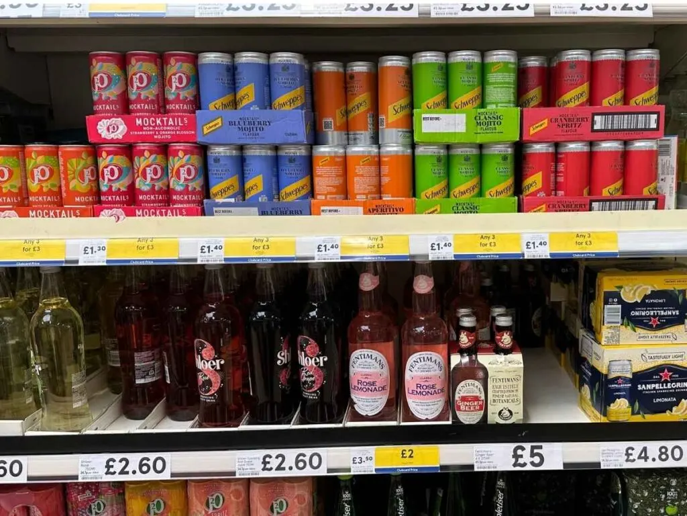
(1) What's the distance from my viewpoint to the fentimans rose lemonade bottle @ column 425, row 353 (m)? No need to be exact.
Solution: Roughly 1.2 m
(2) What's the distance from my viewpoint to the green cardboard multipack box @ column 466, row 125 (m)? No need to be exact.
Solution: Roughly 1.2 m
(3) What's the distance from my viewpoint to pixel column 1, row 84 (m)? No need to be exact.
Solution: Roughly 1.4 m
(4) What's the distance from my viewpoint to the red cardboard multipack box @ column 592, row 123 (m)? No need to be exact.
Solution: Roughly 1.2 m
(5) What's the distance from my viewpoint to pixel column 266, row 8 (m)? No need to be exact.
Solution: Roughly 1.2 m
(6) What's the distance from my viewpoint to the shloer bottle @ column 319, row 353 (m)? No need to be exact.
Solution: Roughly 1.3 m
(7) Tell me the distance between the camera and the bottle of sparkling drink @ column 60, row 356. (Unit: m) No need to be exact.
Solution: Roughly 1.3 m
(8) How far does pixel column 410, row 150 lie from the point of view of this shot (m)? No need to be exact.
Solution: Roughly 1.3 m
